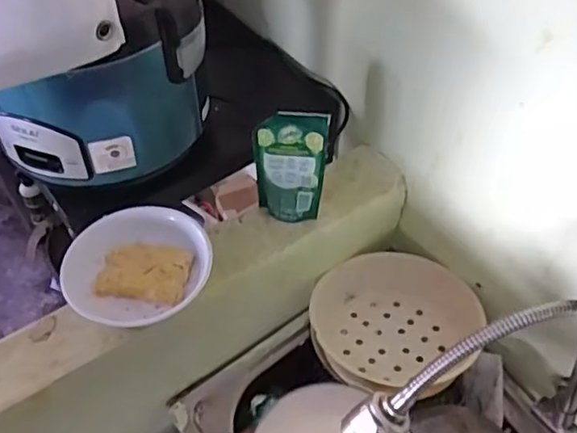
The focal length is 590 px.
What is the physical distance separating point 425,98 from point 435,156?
7.6 cm

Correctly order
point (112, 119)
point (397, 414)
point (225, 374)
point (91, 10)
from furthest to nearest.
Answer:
point (225, 374)
point (112, 119)
point (397, 414)
point (91, 10)

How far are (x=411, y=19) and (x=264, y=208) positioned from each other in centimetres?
28.7

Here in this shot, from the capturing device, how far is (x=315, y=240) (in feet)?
2.426

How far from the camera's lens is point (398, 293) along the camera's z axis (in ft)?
2.817

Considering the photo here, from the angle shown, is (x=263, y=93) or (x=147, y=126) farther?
(x=263, y=93)

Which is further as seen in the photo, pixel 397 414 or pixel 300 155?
pixel 300 155

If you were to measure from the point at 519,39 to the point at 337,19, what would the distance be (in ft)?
0.925

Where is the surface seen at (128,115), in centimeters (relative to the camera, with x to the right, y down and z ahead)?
(-18.7, -11.9, 69.2)

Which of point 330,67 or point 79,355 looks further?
point 330,67

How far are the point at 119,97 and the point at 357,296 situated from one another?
16.77 inches

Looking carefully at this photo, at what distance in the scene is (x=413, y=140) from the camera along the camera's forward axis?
748 mm

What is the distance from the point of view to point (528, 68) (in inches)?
21.61

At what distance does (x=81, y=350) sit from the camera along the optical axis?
24.98 inches

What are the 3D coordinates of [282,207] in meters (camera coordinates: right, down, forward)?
(-0.007, -0.011, 0.726)

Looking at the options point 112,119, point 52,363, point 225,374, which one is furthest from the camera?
point 225,374

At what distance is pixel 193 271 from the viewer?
2.130 ft

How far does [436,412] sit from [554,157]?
340 millimetres

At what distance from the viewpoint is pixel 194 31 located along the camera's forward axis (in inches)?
24.38

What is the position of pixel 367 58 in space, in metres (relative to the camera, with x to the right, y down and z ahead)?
(0.100, -0.200, 0.744)

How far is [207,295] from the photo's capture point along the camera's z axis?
0.694 meters

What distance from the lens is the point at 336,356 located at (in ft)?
2.500

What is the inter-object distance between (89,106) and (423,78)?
38.3 cm
